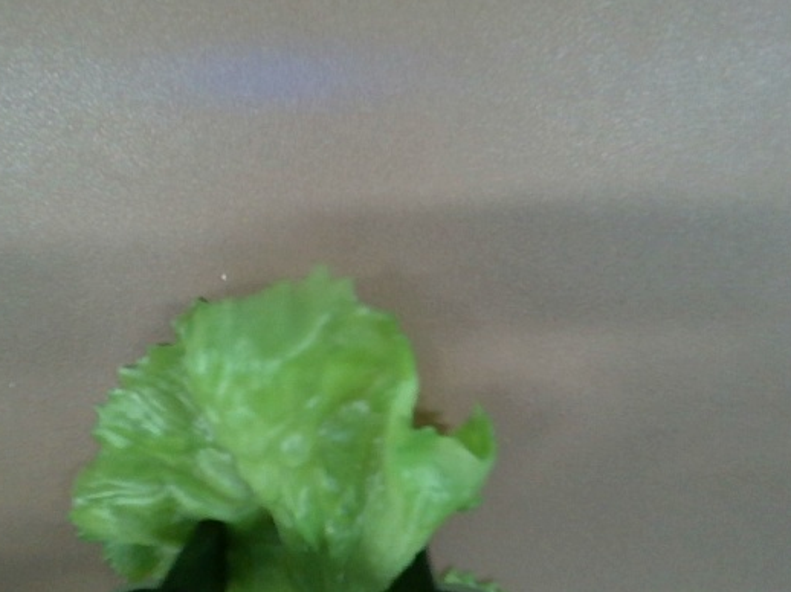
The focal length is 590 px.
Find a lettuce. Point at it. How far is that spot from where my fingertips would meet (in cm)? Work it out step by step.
Where the fingertips would meet: pixel (311, 556), depth ≈ 16.4 cm
Lettuce: pixel (263, 423), depth ≈ 12.3 cm
Ahead = object depth - fingertip depth = 12.3 - 16.4 = -4.1 cm
Right of the fingertips ≈ -0.7 cm
Down from the fingertips ≈ -4.3 cm
Straight-line distance = √(ahead² + right² + down²) = √((-4.1)² + (-0.7)² + (-4.3)²) = 6.0 cm
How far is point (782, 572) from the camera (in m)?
0.166
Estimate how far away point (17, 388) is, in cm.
14.4
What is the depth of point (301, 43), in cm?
12.7
